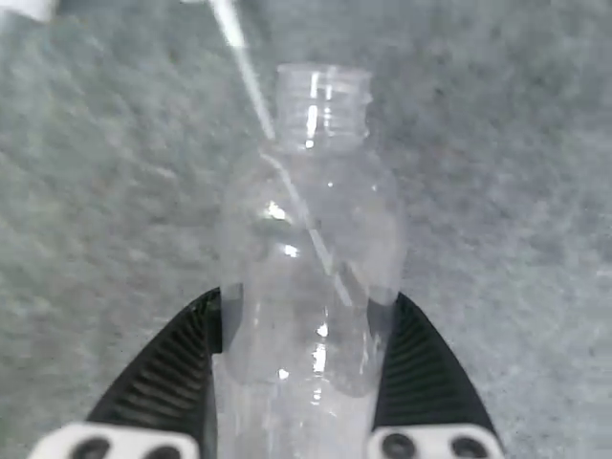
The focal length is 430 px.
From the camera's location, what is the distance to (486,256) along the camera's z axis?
173 mm

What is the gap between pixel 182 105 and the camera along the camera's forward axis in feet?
0.467

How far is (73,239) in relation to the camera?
0.502 feet

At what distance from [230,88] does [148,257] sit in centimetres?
6.7

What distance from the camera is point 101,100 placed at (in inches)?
5.48

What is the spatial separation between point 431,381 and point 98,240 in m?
0.122

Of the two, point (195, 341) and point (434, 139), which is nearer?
point (195, 341)

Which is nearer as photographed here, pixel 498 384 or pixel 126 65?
pixel 126 65

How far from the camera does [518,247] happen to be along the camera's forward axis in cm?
17.3

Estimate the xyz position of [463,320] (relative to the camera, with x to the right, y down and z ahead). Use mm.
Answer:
(62, 38, 181)

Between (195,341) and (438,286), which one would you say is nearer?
(195,341)

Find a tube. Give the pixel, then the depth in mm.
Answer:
(239, 54), 139 mm

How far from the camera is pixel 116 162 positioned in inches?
5.74

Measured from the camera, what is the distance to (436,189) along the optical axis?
0.529 ft

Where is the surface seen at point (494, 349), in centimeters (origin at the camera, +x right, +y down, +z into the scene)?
(7.8, 5.1, 18.7)

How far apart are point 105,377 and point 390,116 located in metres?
0.148

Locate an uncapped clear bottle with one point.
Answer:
(312, 221)

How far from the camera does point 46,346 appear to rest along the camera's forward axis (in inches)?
6.47

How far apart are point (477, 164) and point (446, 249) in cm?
3.4
